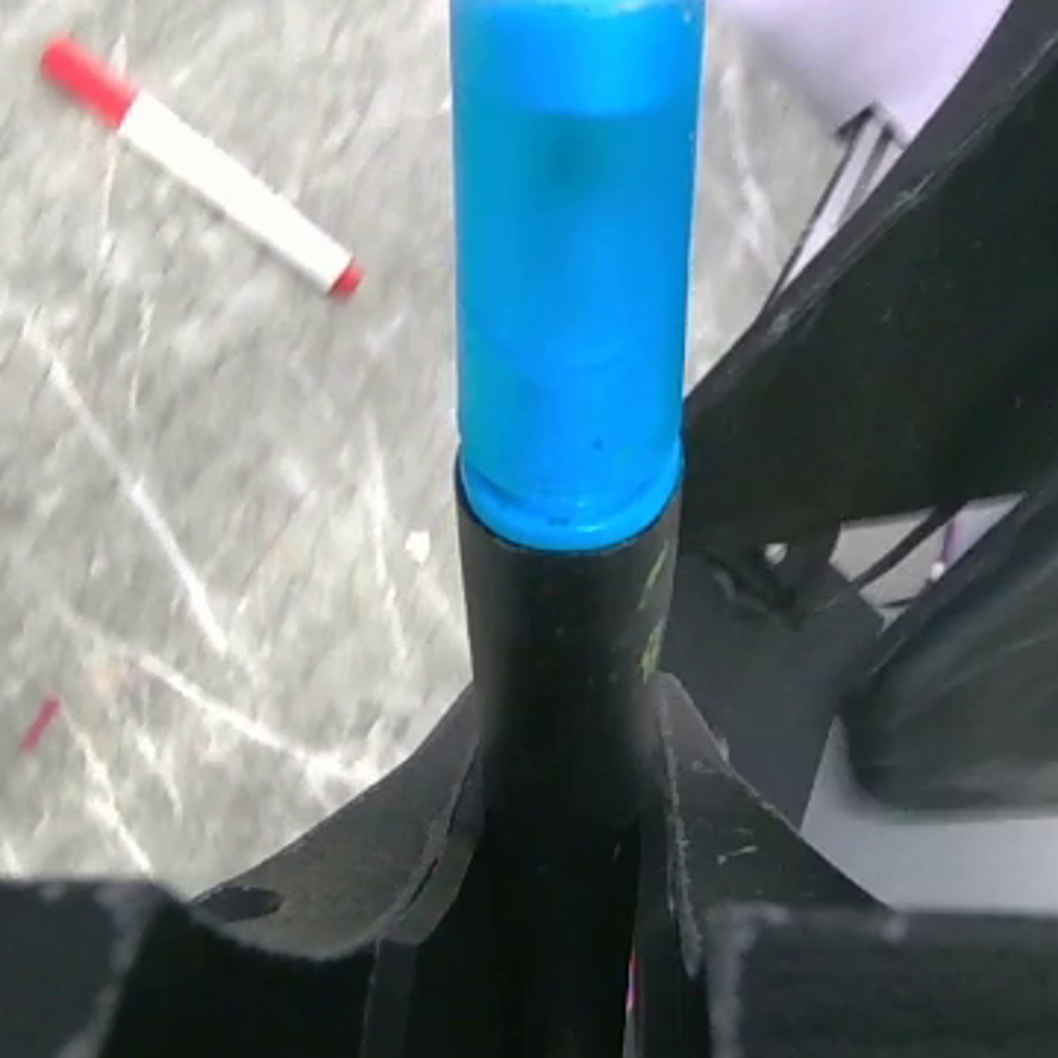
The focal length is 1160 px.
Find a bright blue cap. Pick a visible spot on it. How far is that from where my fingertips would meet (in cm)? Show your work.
Where the fingertips would meet: pixel (588, 694), depth ≈ 14.9 cm
Bright blue cap: pixel (574, 27), depth ≈ 6.2 cm
Ahead = object depth - fingertip depth = 6.2 - 14.9 = -8.7 cm
Right of the fingertips ≈ 0.3 cm
Down from the fingertips ≈ -4.6 cm
Straight-line distance = √(ahead² + right² + down²) = √((-8.7)² + 0.3² + (-4.6)²) = 9.8 cm
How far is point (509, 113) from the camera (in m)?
0.07
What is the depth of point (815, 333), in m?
0.13
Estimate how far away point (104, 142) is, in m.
0.39
